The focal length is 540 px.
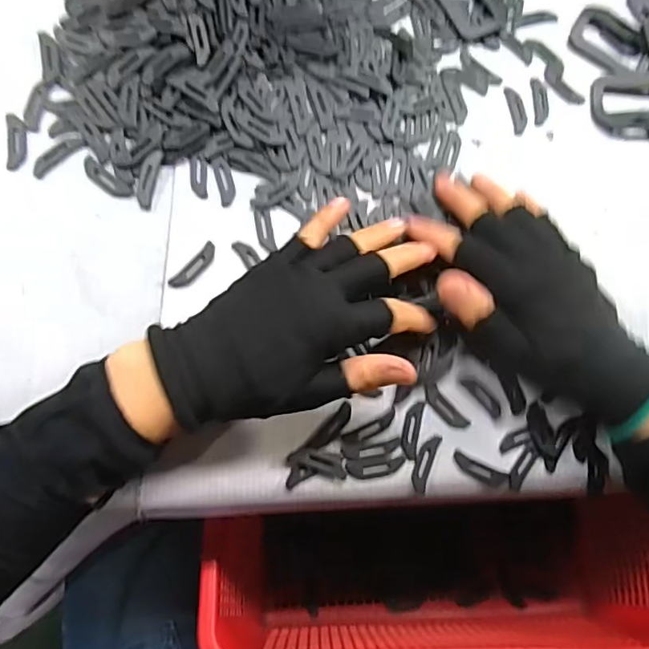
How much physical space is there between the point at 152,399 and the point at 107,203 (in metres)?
0.14

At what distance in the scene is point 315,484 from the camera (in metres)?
0.31

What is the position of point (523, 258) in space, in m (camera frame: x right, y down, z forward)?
(0.115, -0.038, 0.304)

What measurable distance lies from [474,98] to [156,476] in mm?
315

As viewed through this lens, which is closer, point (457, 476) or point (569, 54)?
point (457, 476)

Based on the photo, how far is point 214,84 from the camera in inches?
13.84

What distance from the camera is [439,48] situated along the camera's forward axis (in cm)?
37.5

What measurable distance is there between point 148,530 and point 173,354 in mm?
248

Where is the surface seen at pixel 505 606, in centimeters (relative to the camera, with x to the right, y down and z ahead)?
(15.9, 24.8, 45.9)

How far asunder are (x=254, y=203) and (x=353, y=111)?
3.54 inches

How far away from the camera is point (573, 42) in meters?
0.38

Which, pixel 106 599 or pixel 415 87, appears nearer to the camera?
pixel 415 87

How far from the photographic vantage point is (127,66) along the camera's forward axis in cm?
35.2

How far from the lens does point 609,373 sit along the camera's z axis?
0.918ft

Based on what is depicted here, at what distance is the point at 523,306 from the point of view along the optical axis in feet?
0.95

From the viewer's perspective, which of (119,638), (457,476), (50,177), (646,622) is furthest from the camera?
(119,638)

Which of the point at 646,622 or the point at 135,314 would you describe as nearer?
the point at 135,314

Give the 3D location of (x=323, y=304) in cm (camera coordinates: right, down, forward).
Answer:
(0.0, -1.0, 27.6)

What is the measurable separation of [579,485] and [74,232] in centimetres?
34.2

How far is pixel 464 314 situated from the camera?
0.983ft

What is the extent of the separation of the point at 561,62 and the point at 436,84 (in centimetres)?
9.5

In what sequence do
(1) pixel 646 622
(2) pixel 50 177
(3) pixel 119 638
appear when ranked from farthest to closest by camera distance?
(3) pixel 119 638 > (1) pixel 646 622 > (2) pixel 50 177

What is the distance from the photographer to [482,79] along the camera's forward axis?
1.217 feet
